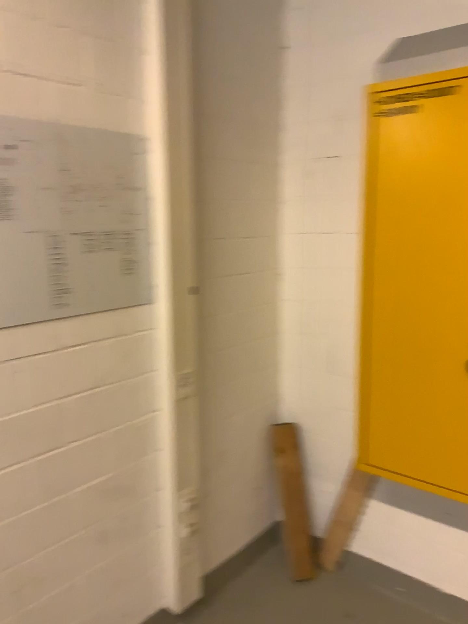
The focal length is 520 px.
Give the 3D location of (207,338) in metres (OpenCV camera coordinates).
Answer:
(-0.11, 0.14, 2.13)

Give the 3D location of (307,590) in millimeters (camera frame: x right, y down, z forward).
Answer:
(316, 1212, 2213)

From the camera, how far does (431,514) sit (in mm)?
1986

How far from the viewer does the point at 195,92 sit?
1.95 m

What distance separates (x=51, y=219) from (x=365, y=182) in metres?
0.97

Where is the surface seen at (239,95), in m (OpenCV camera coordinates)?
(0.02, -0.86, 2.13)

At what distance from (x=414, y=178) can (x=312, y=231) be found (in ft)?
2.08

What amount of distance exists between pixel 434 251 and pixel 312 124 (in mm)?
820

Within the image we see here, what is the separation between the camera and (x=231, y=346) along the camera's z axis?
89.1 inches

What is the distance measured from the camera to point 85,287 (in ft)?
5.27

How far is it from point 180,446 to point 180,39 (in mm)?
1494

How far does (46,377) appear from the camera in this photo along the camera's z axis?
153 cm

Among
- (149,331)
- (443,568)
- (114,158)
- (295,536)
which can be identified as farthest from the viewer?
(295,536)

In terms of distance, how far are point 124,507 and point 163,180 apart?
1.14 m

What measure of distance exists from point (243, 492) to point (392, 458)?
36.5 inches

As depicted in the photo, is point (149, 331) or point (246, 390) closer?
point (149, 331)

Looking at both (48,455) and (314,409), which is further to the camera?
(314,409)

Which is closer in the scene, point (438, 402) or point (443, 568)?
point (438, 402)

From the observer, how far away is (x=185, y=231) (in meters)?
1.95

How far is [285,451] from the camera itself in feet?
7.68

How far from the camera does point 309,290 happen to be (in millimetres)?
2199

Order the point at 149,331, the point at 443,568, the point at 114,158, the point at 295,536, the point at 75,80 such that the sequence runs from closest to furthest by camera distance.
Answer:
the point at 75,80
the point at 114,158
the point at 149,331
the point at 443,568
the point at 295,536

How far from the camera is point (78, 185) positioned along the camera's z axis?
5.09 feet
